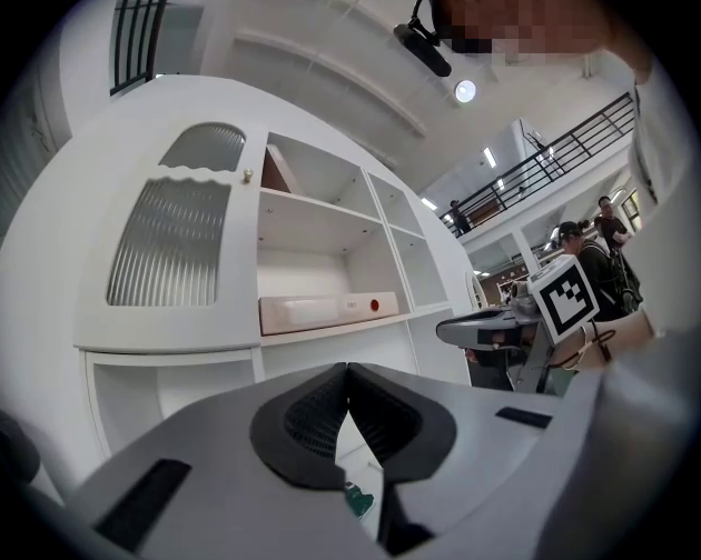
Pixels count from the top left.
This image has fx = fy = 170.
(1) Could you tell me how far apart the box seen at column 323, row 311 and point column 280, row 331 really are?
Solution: Approximately 7.9 centimetres
